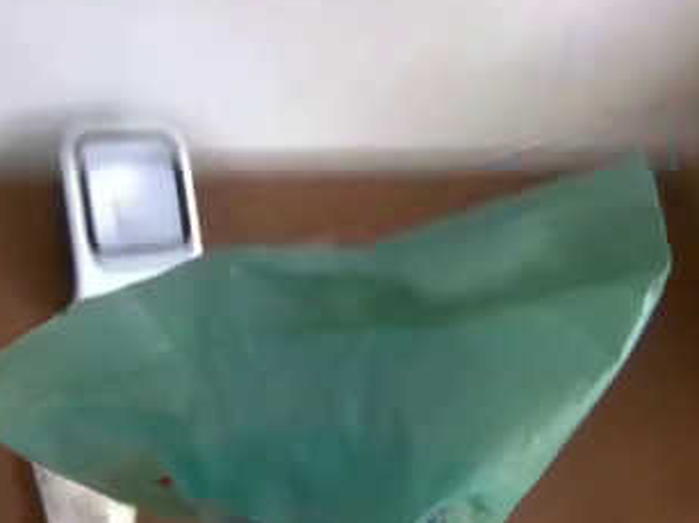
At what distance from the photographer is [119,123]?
58.0 cm

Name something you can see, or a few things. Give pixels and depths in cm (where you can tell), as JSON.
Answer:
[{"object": "scanner", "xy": [133, 210], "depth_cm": 51.6}, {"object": "crumpled green packet", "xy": [329, 403]}]

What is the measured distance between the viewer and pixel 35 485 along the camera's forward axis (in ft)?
1.574

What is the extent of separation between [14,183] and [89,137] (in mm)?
97

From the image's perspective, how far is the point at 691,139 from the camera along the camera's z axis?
97.2 cm

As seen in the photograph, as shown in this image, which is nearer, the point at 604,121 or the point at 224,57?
the point at 224,57

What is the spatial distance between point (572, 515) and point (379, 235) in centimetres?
31.2

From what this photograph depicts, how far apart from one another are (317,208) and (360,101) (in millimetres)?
104

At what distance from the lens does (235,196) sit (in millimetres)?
648

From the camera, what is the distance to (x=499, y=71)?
674 millimetres

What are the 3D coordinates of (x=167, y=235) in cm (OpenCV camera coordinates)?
(-12.7, -1.8, 52.6)

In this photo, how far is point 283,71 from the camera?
0.582 metres

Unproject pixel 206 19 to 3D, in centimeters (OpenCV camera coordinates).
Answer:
(-9.5, -16.2, 50.4)

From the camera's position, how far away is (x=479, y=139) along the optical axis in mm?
792

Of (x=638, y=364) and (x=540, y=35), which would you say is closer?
(x=540, y=35)

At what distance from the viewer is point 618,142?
90.7cm

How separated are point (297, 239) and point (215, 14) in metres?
0.216
